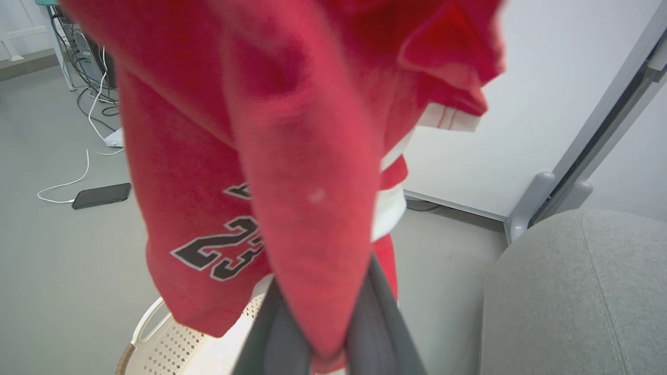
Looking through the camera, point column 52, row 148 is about 101.2 centimeters away.
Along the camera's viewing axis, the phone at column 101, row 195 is 80.6 centimeters out.
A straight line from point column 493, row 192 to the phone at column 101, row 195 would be 118.5 centimeters long.
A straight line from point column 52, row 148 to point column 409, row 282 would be 147.5 centimeters long.
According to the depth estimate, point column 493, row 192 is 65.6 centimeters from the camera.
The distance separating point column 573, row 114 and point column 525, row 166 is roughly 14.2 centimeters.
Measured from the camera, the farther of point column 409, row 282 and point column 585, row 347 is point column 409, row 282.
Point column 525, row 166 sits 58.6 centimeters from the camera.
